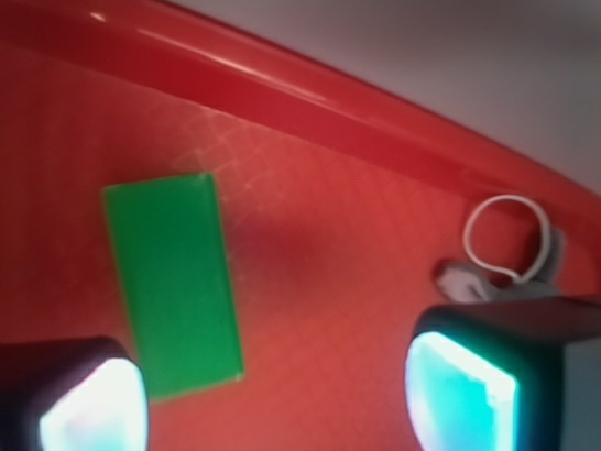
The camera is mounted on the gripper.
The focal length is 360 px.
Can you tell me which is farther away, the spot at (32, 328) or the spot at (473, 222)?
Answer: the spot at (473, 222)
Given the green block seen at (173, 284) and the spot at (552, 243), return the one farther from the camera.
Answer: the spot at (552, 243)
What is the Euclidean distance between the green block seen at (173, 284) and the spot at (473, 222) in cm?
Answer: approximately 11.7cm
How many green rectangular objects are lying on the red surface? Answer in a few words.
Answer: Just one
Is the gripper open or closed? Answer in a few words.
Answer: It is open
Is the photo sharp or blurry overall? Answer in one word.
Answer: Blurry
